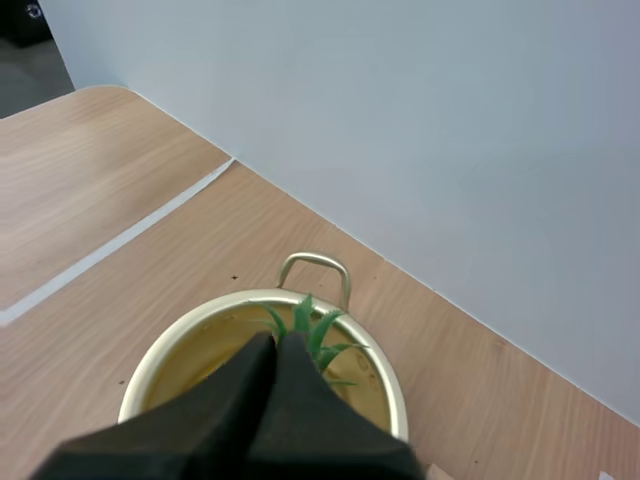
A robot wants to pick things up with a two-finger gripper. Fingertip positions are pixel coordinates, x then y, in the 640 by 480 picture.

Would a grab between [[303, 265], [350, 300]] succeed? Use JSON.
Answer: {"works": true}

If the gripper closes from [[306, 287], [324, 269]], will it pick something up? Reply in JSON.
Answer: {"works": true}

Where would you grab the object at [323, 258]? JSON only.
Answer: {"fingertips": [[314, 296], [333, 270]]}

